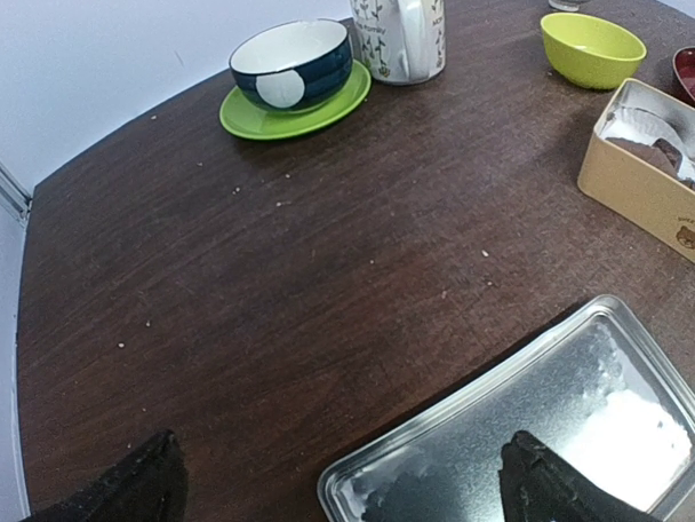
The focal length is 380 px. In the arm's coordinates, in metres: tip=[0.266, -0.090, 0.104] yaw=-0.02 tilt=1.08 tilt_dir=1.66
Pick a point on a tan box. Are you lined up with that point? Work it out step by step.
Tan box: at (615, 178)
Going straight down, the gripper lands at: (379, 479)
Gap right in the picture ≈ 0.171 m
Gap up in the picture ≈ 0.154 m
Picture right, in the arm's axes = (cos(yaw), sin(yaw)) = (cos(-0.02), sin(-0.02)) = (1.000, -0.020)
Picture up, in the arm's axes = (-sin(yaw), cos(yaw)) = (0.020, 1.000)
Move = gap right × picture right + gap up × picture up = 0.171 × (1.000, -0.020) + 0.154 × (0.020, 1.000) = (0.174, 0.151) m
New position = tip + move = (0.266, -0.090) + (0.174, 0.151) = (0.440, 0.061) m
Length of the move = √(0.174² + 0.151²) = 0.230 m
Lined up (within 0.02 m)? 0.230 ≥ 0.02, so no
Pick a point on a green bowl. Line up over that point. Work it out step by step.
Green bowl: at (584, 61)
Going straight down, the gripper lands at: (379, 479)
Gap right in the picture ≈ 0.212 m
Gap up in the picture ≈ 0.292 m
Picture right, in the arm's axes = (cos(yaw), sin(yaw)) = (cos(-0.02), sin(-0.02)) = (1.000, -0.020)
Picture up, in the arm's axes = (-sin(yaw), cos(yaw)) = (0.020, 1.000)
Move = gap right × picture right + gap up × picture up = 0.212 × (1.000, -0.020) + 0.292 × (0.020, 1.000) = (0.218, 0.288) m
New position = tip + move = (0.266, -0.090) + (0.218, 0.288) = (0.484, 0.198) m
Length of the move = √(0.218² + 0.288²) = 0.361 m
Already lined up (within 0.02 m)? 0.361 ≥ 0.02, so no
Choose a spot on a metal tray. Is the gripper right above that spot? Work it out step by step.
Metal tray: at (592, 387)
Going straight down, the gripper lands at: (379, 479)
Gap right in the picture ≈ 0.116 m
Gap up in the picture ≈ 0.032 m
Picture right, in the arm's axes = (cos(yaw), sin(yaw)) = (cos(-0.02), sin(-0.02)) = (1.000, -0.020)
Picture up, in the arm's axes = (-sin(yaw), cos(yaw)) = (0.020, 1.000)
Move = gap right × picture right + gap up × picture up = 0.116 × (1.000, -0.020) + 0.032 × (0.020, 1.000) = (0.117, 0.030) m
New position = tip + move = (0.266, -0.090) + (0.117, 0.030) = (0.383, -0.060) m
Length of the move = √(0.117² + 0.030²) = 0.121 m
Lined up (within 0.02 m)? 0.121 ≥ 0.02, so no
